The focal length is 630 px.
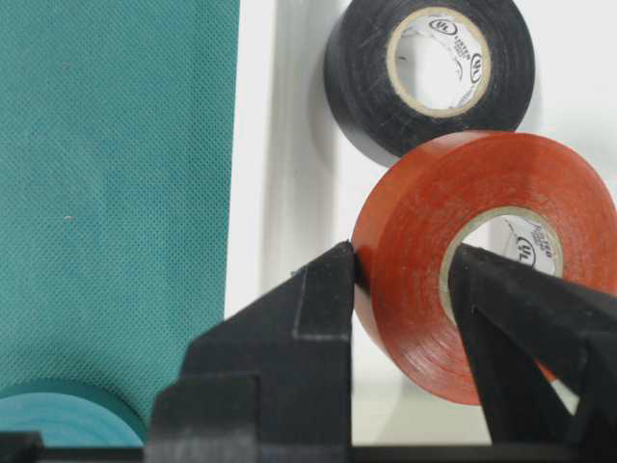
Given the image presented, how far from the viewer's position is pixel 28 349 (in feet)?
0.667

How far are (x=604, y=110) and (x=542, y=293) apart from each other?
0.170m

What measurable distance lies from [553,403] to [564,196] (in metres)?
0.054

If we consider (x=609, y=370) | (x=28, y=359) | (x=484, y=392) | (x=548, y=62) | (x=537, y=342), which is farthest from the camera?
(x=548, y=62)

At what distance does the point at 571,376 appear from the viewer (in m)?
0.094

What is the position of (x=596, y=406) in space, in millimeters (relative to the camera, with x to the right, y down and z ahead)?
(41, 23, 87)

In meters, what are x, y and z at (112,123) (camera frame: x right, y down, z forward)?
(-0.065, -0.039, 0.211)

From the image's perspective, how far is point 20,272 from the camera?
0.203m

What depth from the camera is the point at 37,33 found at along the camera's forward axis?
0.206 m

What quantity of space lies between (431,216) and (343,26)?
3.29 inches

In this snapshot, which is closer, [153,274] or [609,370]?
[609,370]

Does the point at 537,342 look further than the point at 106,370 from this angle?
No

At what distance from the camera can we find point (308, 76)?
0.731 feet

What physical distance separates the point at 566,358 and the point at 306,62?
0.156 meters

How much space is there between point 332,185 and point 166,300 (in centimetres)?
7.1

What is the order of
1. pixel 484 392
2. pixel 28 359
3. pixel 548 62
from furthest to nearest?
1. pixel 548 62
2. pixel 28 359
3. pixel 484 392

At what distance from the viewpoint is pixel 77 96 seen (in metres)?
0.209

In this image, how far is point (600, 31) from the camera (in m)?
0.248

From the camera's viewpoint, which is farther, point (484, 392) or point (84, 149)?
point (84, 149)

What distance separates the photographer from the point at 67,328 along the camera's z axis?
0.206 m

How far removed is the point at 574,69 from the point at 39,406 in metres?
0.226

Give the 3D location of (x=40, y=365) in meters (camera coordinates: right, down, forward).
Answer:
(-0.086, 0.040, 0.204)

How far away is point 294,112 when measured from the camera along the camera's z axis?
22.0 cm
